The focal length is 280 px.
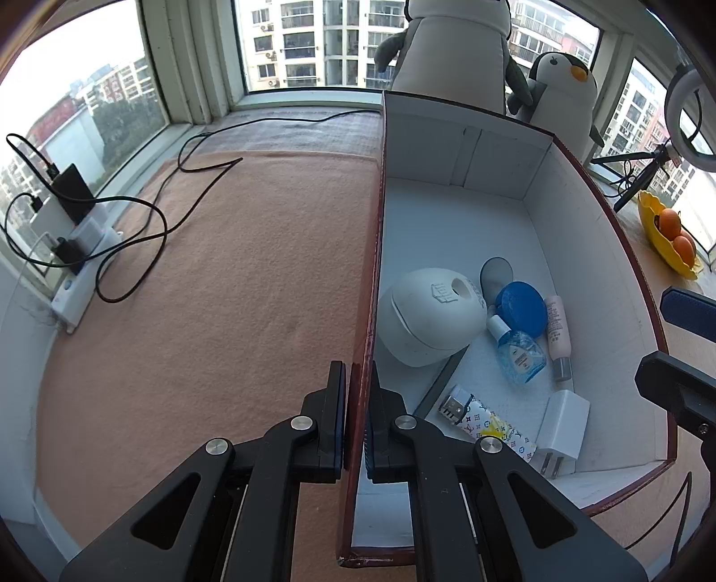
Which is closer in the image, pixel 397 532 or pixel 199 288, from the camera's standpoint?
pixel 397 532

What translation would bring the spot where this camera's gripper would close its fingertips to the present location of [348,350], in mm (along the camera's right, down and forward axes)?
(-2, 1, 58)

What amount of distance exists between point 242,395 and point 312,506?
88mm

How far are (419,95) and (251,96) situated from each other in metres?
0.40

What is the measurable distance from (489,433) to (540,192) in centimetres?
25.6

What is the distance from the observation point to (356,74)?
0.37 m

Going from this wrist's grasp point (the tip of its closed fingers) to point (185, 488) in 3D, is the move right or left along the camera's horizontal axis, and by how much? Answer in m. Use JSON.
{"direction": "left", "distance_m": 0.044}

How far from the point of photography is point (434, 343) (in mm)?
140

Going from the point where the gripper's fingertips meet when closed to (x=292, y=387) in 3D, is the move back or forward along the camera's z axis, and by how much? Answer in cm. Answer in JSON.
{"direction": "forward", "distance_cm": 4.4}

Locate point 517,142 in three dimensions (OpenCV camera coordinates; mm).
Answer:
(171, -162, 215)

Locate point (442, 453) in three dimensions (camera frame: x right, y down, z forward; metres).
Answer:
(0.025, 0.042, 0.064)

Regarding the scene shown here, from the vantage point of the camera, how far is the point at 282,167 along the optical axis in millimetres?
297

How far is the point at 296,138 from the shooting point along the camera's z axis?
0.34m

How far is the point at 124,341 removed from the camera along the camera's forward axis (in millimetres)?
183

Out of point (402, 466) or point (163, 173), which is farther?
point (163, 173)

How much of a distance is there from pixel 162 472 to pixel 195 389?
0.244 ft

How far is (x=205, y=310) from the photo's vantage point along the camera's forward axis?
201 millimetres

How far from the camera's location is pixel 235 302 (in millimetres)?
205

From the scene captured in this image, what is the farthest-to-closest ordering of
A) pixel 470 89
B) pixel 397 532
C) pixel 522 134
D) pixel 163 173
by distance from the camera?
pixel 163 173, pixel 470 89, pixel 522 134, pixel 397 532

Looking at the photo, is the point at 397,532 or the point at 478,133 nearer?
the point at 397,532

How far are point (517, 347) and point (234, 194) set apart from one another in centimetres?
31.1

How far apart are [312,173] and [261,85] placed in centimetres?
32.7

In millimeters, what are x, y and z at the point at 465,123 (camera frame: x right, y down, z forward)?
(110, -171, 213)

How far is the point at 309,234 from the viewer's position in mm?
241

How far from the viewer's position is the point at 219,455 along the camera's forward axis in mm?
62

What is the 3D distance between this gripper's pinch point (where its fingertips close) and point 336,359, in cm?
5.6

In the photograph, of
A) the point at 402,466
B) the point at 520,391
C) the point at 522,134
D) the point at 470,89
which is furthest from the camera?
the point at 470,89
